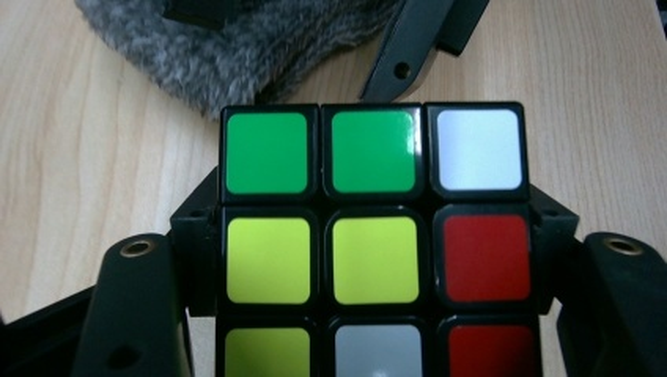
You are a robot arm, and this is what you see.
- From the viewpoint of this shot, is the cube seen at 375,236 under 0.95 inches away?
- No.
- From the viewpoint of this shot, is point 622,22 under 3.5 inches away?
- No.
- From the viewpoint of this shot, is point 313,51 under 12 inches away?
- Yes.
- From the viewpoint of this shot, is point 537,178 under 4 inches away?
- No.
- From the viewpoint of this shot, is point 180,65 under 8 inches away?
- Yes.
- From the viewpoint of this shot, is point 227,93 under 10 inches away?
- Yes.
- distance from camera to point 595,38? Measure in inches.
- ~5.7 inches.
